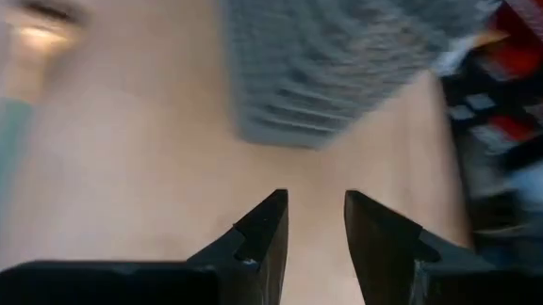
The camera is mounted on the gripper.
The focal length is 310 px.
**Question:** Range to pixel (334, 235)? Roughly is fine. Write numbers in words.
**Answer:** twenty-two centimetres

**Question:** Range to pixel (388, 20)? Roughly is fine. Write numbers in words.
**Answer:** fourteen centimetres

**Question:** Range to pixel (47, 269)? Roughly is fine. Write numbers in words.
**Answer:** four centimetres

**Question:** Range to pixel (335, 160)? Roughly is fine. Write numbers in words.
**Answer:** twenty-six centimetres

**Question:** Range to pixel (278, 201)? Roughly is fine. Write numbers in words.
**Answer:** nine centimetres

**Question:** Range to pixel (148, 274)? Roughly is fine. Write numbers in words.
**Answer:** four centimetres

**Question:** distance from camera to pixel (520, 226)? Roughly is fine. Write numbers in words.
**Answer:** twenty-nine centimetres

